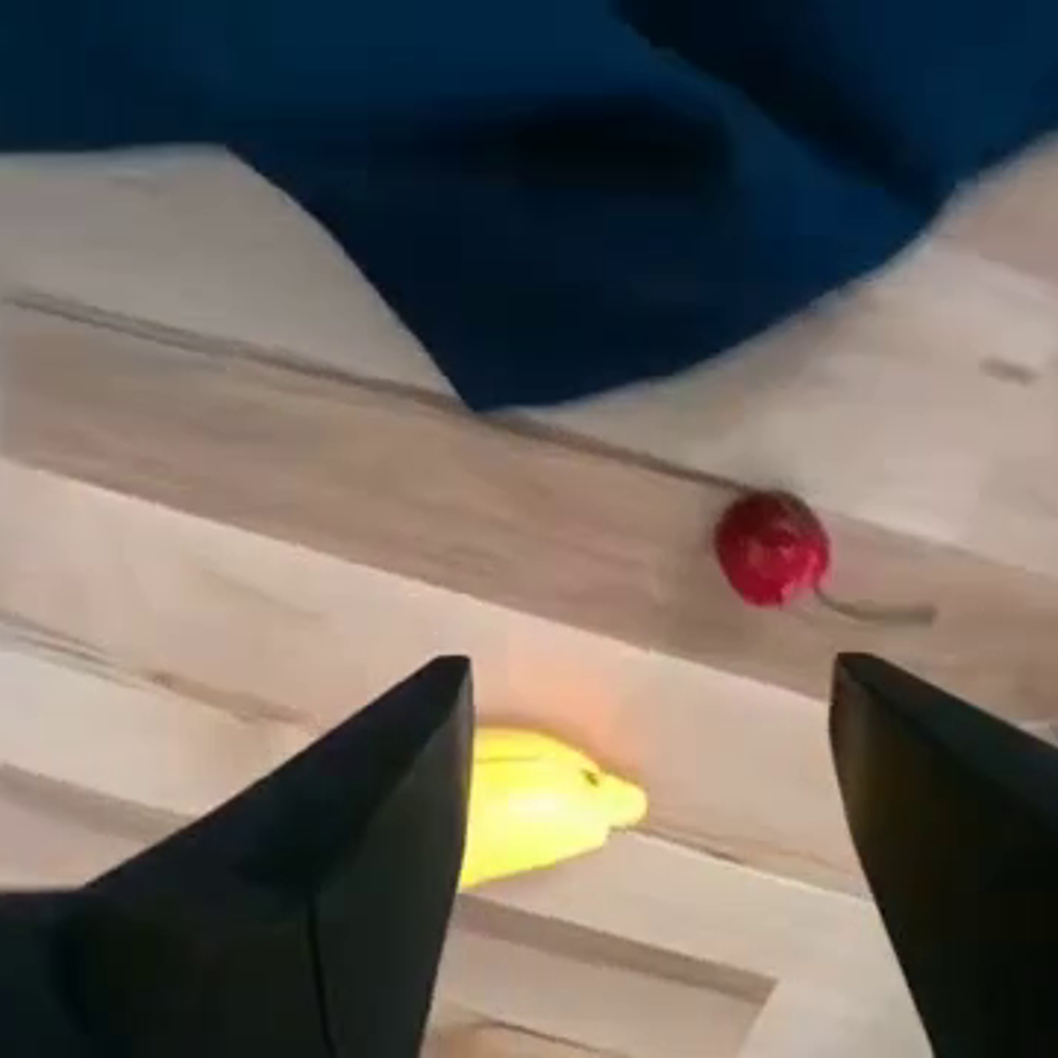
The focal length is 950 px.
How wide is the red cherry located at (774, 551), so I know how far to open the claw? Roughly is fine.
2 cm
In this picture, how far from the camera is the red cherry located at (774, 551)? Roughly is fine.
19 cm
